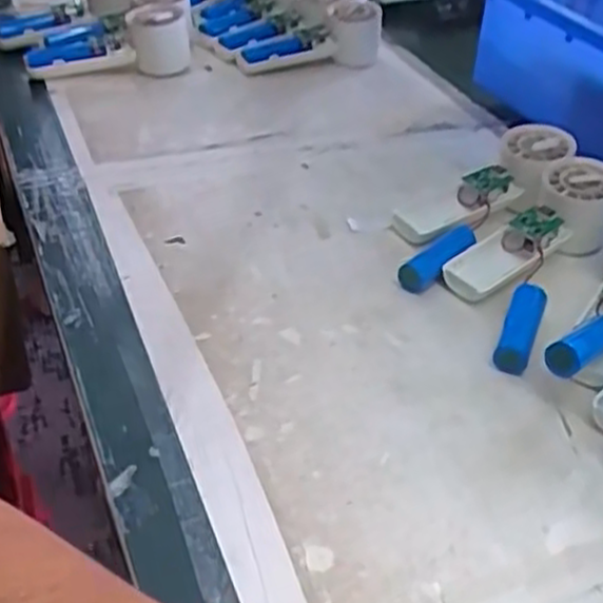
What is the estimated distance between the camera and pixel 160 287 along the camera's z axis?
0.542 metres

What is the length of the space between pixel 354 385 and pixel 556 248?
198mm

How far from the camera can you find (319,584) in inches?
14.46

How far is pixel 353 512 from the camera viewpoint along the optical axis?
1.310 ft

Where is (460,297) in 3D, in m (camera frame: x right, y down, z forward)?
(0.107, -0.002, 0.538)

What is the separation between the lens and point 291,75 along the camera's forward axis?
0.812 metres

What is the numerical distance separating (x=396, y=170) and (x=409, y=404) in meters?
0.260

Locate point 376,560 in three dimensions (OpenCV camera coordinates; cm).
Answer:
(3.6, 12.3, 37.8)

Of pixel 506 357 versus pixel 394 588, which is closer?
pixel 394 588

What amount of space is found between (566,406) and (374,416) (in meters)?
0.113

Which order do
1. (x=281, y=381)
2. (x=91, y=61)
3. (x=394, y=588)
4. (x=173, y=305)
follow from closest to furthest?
1. (x=394, y=588)
2. (x=281, y=381)
3. (x=173, y=305)
4. (x=91, y=61)

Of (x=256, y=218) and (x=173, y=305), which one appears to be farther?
(x=256, y=218)

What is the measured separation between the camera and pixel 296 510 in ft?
1.306

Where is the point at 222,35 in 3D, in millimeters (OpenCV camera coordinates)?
(-82, -278, 852)

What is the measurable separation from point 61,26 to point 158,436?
56.1 centimetres

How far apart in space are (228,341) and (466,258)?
17.7cm

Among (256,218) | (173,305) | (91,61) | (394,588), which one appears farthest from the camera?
(91,61)

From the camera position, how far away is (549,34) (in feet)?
2.269

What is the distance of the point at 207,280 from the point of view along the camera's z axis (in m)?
0.541

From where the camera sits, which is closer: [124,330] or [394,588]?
[394,588]

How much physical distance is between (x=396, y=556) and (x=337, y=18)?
1.999ft

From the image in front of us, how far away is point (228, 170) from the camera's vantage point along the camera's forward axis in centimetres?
66.6

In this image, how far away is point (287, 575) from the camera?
0.373 m
